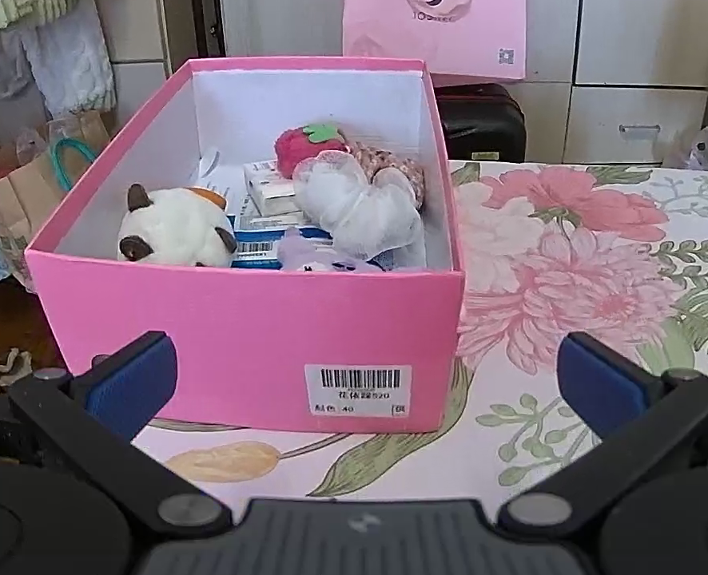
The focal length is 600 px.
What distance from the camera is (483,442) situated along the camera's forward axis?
0.988 feet

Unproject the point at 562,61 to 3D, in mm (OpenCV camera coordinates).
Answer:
(413, -435, 1063)

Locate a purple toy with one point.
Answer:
[323, 257]

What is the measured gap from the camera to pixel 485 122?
0.933 metres

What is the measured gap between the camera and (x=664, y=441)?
0.073m

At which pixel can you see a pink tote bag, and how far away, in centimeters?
(433, 1), 89.6 centimeters

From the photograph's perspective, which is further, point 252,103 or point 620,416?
point 252,103

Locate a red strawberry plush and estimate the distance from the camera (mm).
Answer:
(311, 145), 419 mm

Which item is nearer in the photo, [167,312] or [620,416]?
[620,416]

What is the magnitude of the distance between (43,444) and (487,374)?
0.289 metres

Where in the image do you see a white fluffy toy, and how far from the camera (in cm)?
(357, 201), 37.2 cm

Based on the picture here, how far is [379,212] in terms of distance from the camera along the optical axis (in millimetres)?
373

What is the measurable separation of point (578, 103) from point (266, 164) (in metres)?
0.879

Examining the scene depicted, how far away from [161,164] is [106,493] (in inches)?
15.13

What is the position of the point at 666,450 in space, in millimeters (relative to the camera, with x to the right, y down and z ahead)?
(42, 24, 71)

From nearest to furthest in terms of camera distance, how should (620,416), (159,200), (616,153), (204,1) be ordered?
(620,416) < (159,200) < (204,1) < (616,153)

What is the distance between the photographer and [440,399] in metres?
0.283

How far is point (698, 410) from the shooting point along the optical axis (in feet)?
0.258

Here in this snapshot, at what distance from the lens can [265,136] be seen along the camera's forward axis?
49.6 cm

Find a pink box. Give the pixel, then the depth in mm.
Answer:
(227, 313), 252 mm

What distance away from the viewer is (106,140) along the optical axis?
1154mm

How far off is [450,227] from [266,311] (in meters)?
0.095
